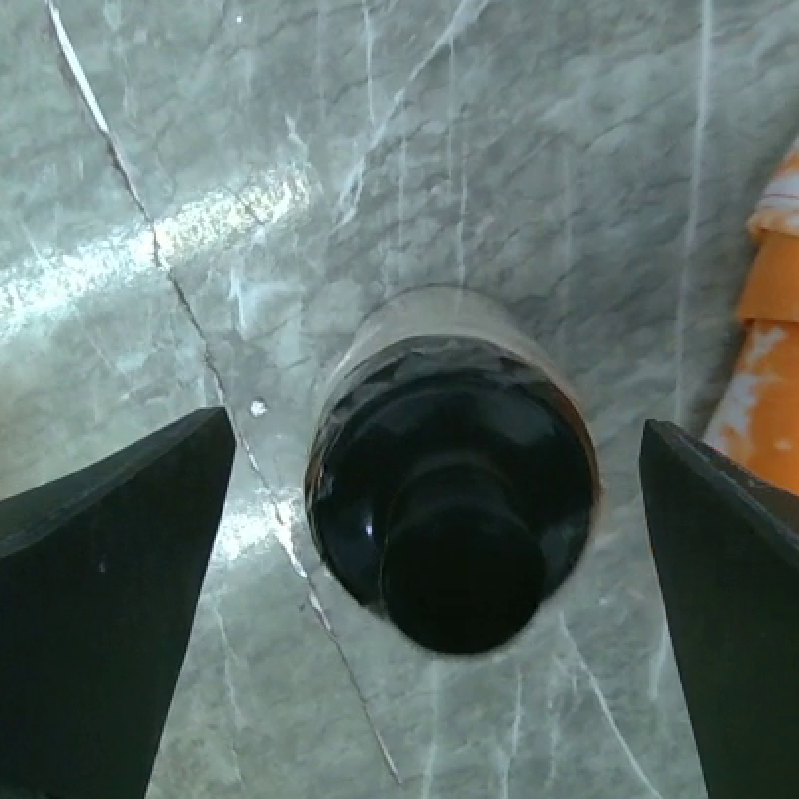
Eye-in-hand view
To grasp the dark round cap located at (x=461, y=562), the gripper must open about 2.3cm.
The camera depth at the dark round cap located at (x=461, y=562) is 11.1cm.
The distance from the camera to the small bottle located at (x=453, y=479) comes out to 12.1cm.
